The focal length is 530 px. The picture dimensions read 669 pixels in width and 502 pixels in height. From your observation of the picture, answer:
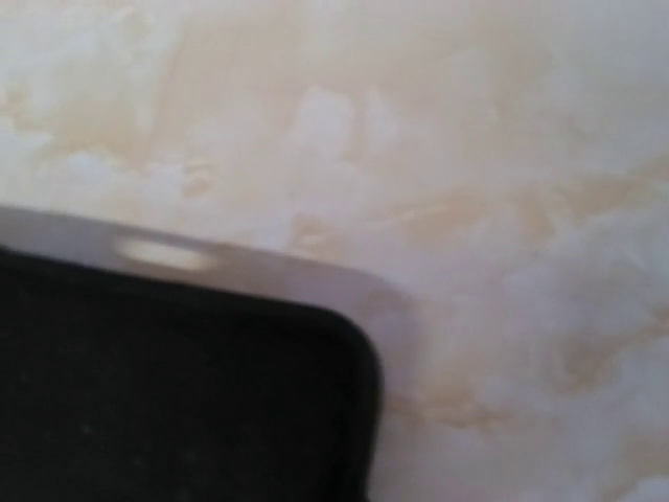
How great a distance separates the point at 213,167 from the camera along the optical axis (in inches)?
4.62

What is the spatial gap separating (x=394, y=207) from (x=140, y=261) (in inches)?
2.24

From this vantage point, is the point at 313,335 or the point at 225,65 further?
the point at 225,65

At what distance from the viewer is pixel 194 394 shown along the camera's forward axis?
10.1 centimetres

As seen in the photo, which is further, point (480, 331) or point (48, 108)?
point (48, 108)

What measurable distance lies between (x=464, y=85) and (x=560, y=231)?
0.038m

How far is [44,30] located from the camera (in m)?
0.133

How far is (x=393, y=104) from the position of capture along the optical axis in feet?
0.376

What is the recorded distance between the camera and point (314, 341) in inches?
3.90

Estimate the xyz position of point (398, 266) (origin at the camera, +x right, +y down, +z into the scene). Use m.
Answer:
(0.014, 0.003, 0.107)

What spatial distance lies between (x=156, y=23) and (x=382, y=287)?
0.291 ft

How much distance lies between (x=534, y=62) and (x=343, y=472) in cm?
9.6

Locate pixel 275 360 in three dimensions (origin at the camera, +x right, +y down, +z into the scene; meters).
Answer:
(-0.010, 0.021, 0.099)

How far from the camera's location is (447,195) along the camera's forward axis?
0.358 feet

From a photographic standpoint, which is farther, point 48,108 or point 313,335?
point 48,108

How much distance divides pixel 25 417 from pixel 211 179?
6.8 cm

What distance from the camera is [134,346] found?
0.105m

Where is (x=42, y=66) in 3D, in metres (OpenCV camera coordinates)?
(-0.078, -0.051, 0.131)

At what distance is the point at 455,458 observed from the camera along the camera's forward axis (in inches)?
3.87

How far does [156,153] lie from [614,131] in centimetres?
10.4

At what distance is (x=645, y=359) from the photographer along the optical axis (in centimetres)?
9.7
